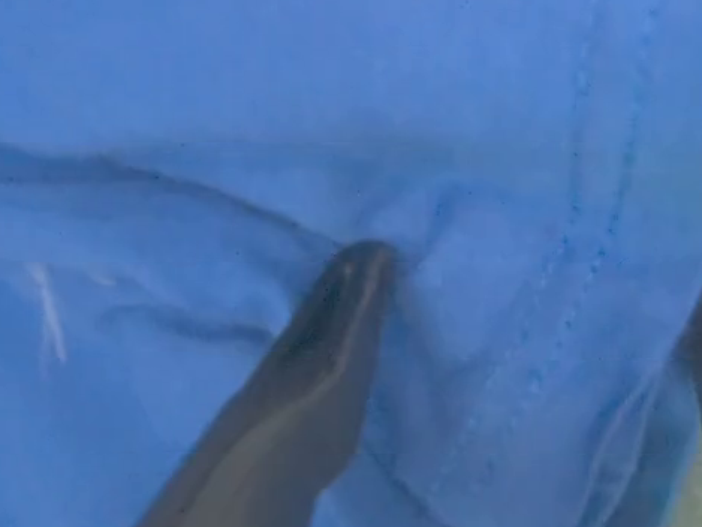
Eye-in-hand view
Please report the distance between the lens and the surface at (214, 381).
Approx. 12.6 centimeters.
What's the z-distance of the surface at (503, 131) from the camera?
Approx. 9.1 centimeters.
At what distance from the camera does the surface at (466, 439) appear?
Approx. 10.4 centimeters.
